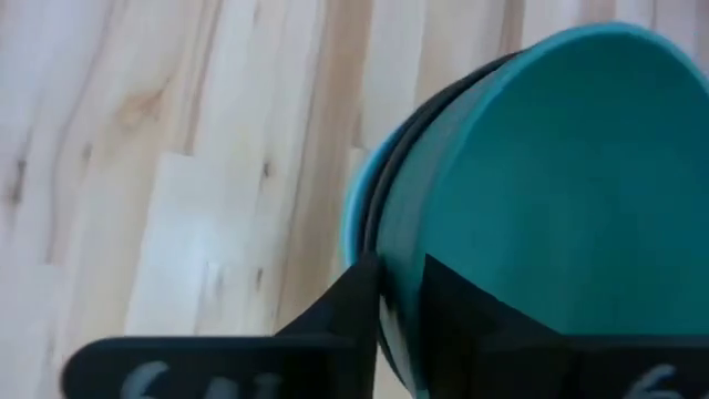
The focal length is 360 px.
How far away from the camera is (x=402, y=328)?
92 mm

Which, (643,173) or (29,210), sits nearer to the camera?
(643,173)

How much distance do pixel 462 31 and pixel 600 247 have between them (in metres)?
0.214

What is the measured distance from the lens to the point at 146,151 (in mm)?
246

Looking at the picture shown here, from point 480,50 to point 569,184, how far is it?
18.8cm

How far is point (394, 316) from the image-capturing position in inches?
3.80

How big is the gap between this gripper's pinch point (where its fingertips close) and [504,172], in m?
0.068

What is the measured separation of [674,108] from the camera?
12.9cm

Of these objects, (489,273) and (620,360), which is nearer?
(620,360)

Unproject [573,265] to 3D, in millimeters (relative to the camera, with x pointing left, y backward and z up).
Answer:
(-94, -156, -27)

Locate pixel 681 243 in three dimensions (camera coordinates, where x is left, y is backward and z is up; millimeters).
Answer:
(-129, -141, -16)

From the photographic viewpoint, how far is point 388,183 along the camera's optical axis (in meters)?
0.119

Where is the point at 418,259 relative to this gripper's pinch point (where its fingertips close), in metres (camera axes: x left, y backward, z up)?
(-0.004, 0.022, 0.005)

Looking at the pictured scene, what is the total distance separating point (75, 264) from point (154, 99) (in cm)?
12.2

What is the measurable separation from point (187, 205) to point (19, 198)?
0.338 feet

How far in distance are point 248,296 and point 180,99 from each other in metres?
0.147

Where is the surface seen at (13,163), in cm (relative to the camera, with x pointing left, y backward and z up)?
(22.4, -23.1, 2.6)

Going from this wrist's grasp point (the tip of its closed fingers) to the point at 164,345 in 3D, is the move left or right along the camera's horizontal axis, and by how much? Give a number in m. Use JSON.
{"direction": "left", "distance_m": 0.029}

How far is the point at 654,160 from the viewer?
0.140m

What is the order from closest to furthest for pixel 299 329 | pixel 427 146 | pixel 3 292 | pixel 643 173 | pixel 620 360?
pixel 620 360
pixel 299 329
pixel 427 146
pixel 643 173
pixel 3 292

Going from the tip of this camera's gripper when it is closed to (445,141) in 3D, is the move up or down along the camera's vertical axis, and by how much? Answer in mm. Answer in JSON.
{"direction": "up", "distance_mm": 35}

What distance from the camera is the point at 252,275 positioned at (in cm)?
25.2

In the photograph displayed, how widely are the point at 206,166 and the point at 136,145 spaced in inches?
1.90

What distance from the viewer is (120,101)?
0.805 feet

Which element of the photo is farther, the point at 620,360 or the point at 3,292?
the point at 3,292

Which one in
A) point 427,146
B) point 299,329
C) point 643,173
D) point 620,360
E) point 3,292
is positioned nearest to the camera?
point 620,360

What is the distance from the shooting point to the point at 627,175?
0.479ft
